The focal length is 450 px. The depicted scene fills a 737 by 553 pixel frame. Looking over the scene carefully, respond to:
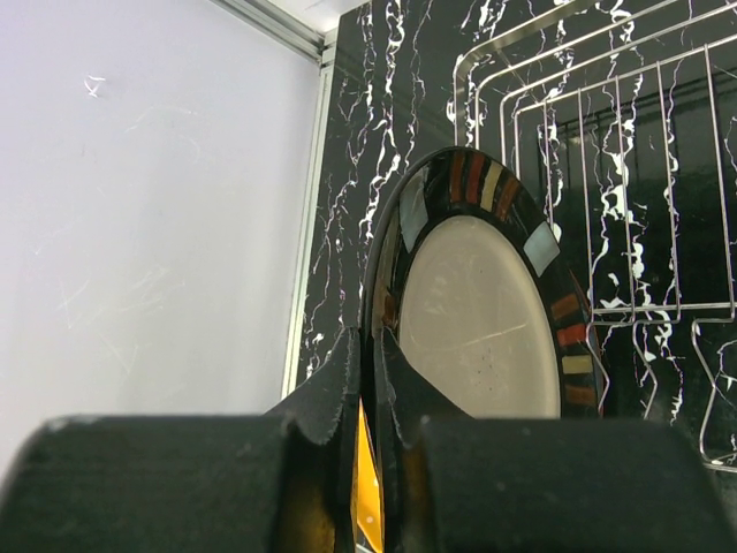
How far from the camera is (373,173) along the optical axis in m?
0.580

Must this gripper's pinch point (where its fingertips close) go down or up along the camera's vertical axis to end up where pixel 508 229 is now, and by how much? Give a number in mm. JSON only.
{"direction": "up", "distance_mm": 49}

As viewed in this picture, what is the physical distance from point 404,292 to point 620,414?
269mm

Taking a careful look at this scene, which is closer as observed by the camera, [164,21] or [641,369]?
[641,369]

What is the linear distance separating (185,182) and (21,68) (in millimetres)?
199

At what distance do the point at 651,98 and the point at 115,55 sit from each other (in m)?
0.567

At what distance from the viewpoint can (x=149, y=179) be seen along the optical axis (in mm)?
562

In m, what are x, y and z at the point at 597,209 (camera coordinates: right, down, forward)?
(0.196, -0.063, 0.392)

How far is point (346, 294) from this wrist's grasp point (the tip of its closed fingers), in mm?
440

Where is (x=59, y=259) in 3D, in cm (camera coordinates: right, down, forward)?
(-34.9, -2.4, 49.7)

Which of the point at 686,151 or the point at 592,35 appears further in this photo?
the point at 592,35

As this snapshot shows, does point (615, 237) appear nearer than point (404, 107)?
Yes

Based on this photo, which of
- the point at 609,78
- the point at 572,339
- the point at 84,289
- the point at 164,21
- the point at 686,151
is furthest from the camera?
the point at 164,21

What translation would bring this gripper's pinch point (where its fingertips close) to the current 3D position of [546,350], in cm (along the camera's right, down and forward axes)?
(10.5, 2.2, 12.0)

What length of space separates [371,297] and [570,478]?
124 mm

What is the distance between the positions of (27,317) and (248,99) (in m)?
0.401

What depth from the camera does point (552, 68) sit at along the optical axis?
1.425 ft

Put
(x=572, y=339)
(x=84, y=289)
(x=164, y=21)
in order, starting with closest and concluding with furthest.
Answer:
(x=572, y=339) < (x=84, y=289) < (x=164, y=21)

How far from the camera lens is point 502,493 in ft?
0.100

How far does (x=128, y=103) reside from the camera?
53.8 cm

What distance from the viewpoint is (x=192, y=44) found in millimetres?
590

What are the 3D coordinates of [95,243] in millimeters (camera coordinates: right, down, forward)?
(-325, -44, 522)

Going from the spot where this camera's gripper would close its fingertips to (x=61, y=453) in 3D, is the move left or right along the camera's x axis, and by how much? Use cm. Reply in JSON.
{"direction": "left", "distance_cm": 2.1}

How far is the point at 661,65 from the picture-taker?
0.371 meters

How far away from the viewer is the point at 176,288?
0.598 m

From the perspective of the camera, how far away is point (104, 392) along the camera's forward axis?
0.539m

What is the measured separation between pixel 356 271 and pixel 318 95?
1.041 ft
